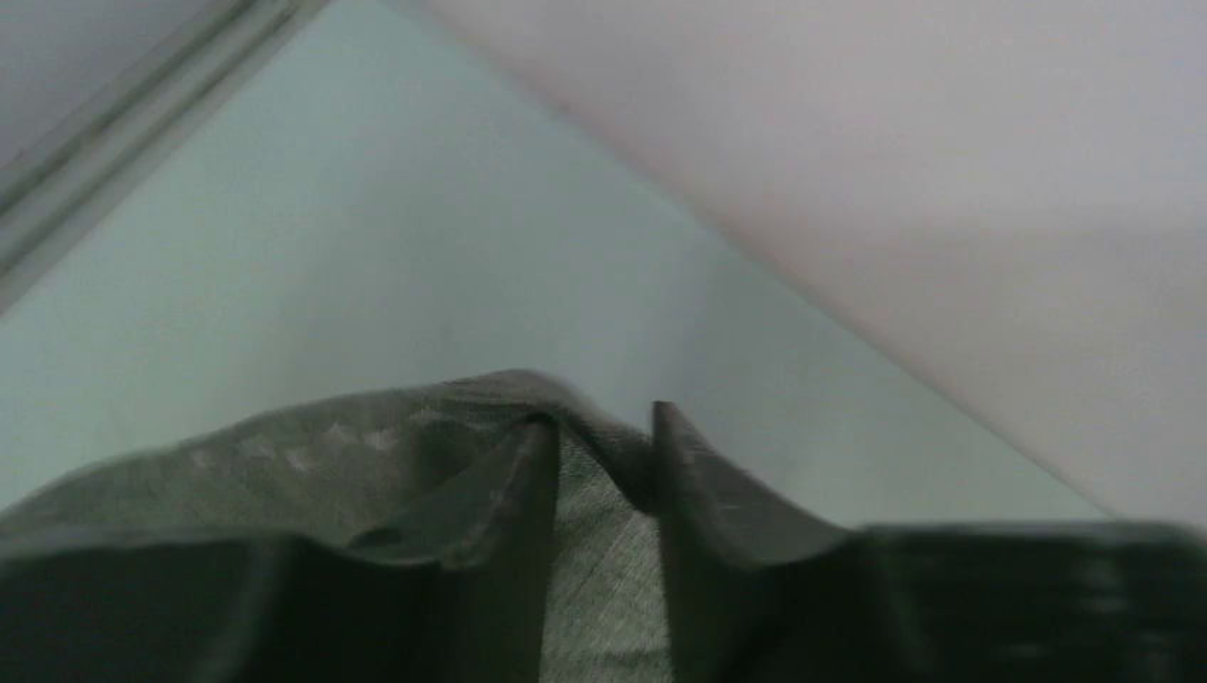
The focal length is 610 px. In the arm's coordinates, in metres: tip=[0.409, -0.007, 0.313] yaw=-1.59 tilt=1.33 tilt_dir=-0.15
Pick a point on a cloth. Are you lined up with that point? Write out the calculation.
Cloth: pixel (303, 470)
Spot straight below the gripper: (392, 537)
Gap right in the image ≈ -0.058 m
Gap up in the image ≈ 0.036 m
Image right, in the arm's axes = (cos(yaw), sin(yaw)) = (cos(-1.59), sin(-1.59)) = (-0.019, -1.000)
Image up, in the arm's axes = (-sin(yaw), cos(yaw)) = (1.000, -0.019)
Move = gap right · image right + gap up · image up = -0.058 · (-0.019, -1.000) + 0.036 · (1.000, -0.019) = (0.037, 0.057) m
Goal = tip + move = (0.409, -0.007) + (0.037, 0.057) = (0.446, 0.050) m
Distance to move = √(0.037² + 0.057²) = 0.068 m
Lined up (within 0.02 m)? 0.068 ≥ 0.02, so no
